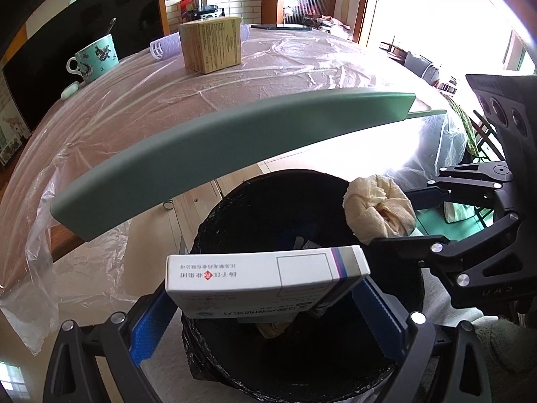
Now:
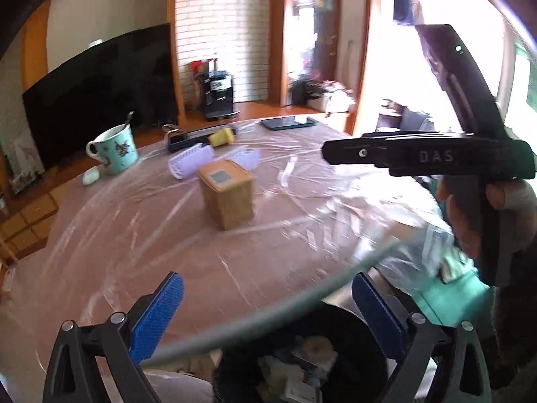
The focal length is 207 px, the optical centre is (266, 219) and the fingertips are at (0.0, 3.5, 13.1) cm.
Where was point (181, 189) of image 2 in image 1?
[161, 64]
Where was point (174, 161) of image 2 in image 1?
[155, 43]
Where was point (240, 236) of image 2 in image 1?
[223, 75]
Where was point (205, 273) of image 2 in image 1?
[175, 102]
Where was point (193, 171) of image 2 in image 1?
[176, 49]
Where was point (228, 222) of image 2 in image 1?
[211, 66]
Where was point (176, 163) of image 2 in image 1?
[158, 43]
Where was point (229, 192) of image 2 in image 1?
[211, 26]
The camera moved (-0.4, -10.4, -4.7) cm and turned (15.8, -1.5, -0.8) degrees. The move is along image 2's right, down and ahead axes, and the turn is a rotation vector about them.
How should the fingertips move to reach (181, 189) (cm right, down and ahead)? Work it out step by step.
In image 1: (161, 64)
Lens distortion: too large to triangulate
Depth by eye ≈ 29.1 cm
Right of the camera ≈ -12.8 cm
Down from the camera ≈ -4.5 cm
From the fingertips = (right, down, depth) - fingertips = (-12.8, -4.5, 29.1) - (0.0, 3.5, 13.1) = (-12.8, -8.0, 16.0) cm
Is that point where the fingertips would close? no
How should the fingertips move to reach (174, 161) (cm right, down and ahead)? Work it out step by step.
In image 1: (155, 43)
Lens distortion: too large to triangulate
Depth by eye ≈ 29.8 cm
Right of the camera ≈ -14.7 cm
Down from the camera ≈ -9.1 cm
From the fingertips = (right, down, depth) - fingertips = (-14.7, -9.1, 29.8) - (0.0, 3.5, 13.1) = (-14.7, -12.6, 16.7) cm
Is that point where the fingertips would close? no
